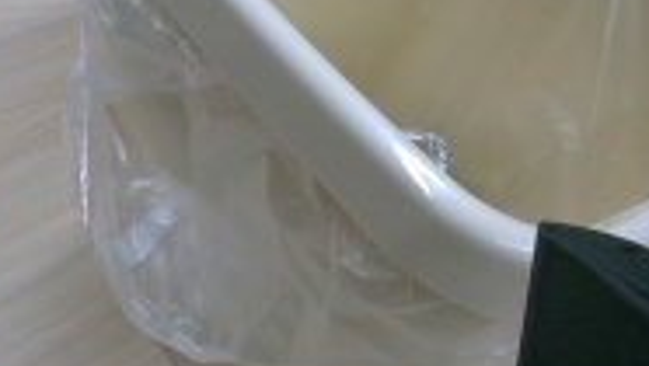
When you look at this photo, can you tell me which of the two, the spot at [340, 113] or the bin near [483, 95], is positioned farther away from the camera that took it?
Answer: the bin near [483, 95]
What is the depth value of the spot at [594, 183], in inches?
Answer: 10.9 in
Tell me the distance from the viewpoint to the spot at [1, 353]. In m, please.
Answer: 0.239 m
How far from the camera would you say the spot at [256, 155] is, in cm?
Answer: 16.6 cm
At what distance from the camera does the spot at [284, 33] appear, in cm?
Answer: 14.9 cm
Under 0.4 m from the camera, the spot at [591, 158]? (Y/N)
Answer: Y
